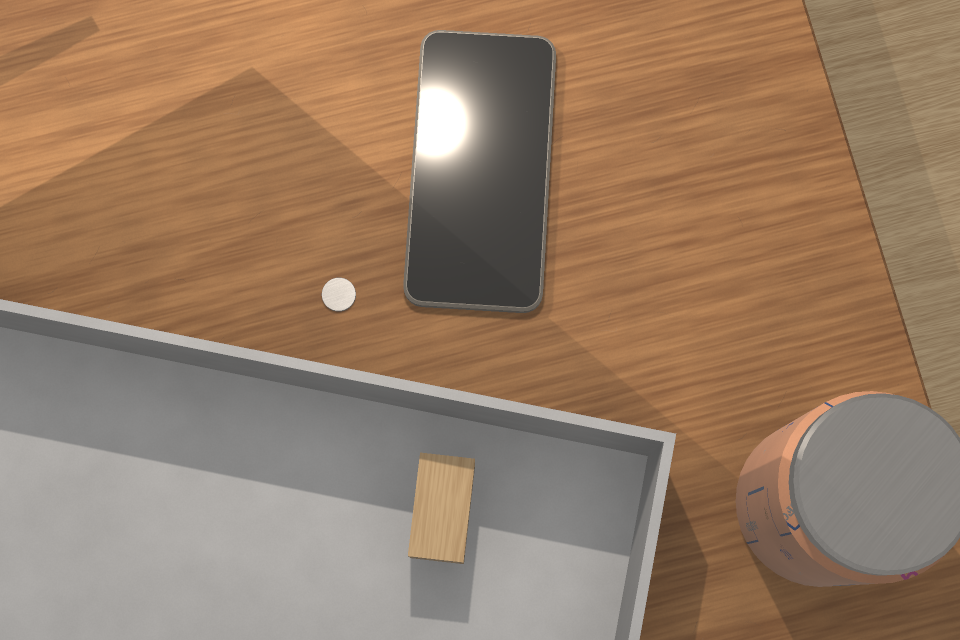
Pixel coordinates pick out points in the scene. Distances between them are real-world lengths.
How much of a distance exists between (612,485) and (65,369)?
0.969ft

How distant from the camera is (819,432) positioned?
685 millimetres

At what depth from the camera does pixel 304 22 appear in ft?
2.848

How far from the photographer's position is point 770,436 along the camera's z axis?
79.6 cm

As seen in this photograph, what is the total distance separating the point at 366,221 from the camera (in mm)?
848

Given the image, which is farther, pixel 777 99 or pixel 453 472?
pixel 777 99

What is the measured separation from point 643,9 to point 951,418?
0.903 m

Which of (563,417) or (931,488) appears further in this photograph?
(563,417)

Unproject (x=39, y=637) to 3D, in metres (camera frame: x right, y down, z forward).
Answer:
(-0.226, 0.163, 0.805)

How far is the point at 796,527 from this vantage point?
0.695 meters

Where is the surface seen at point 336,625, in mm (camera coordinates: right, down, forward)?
(-74, 157, 806)

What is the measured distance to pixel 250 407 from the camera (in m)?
0.827

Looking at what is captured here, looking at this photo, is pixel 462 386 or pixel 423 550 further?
pixel 462 386

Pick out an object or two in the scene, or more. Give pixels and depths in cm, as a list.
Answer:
- block (441, 508): 78.3 cm
- jar (853, 492): 68.0 cm

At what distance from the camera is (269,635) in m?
0.805

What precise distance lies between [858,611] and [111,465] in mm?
396

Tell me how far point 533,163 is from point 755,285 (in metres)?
0.136

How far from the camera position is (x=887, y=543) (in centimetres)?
67.6
